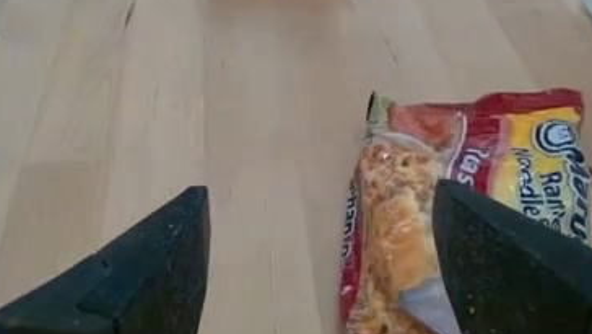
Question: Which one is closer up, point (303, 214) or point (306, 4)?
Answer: point (303, 214)

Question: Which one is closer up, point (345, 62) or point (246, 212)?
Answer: point (246, 212)

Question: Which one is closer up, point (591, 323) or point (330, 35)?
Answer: point (591, 323)

